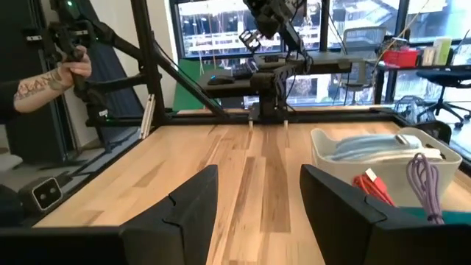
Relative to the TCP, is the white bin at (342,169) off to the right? yes
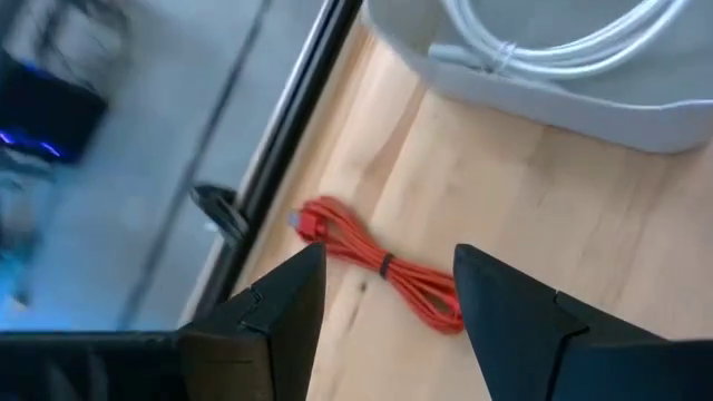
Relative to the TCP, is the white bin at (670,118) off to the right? yes
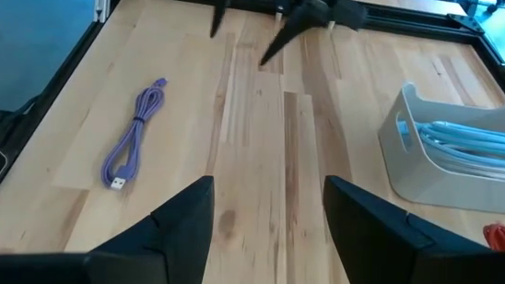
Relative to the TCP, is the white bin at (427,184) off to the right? yes
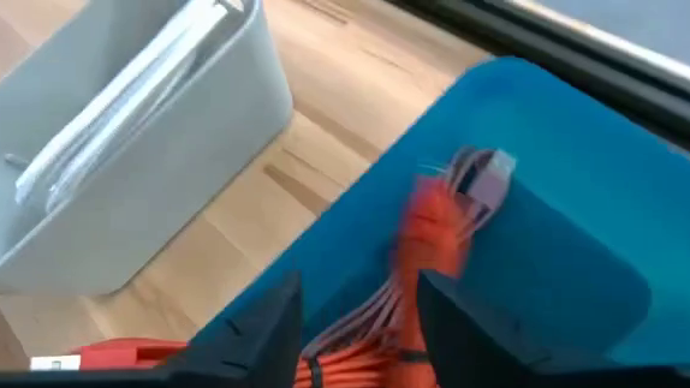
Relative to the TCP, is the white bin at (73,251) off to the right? no
